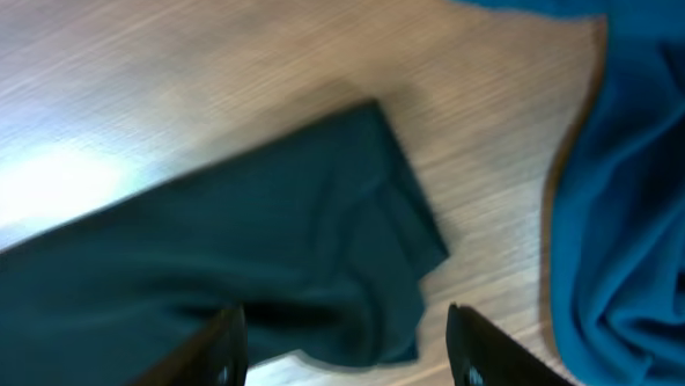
the blue garment at x=640, y=220 L/R - Right.
the blue garment at x=640, y=220 distance to camera - 0.192 metres.
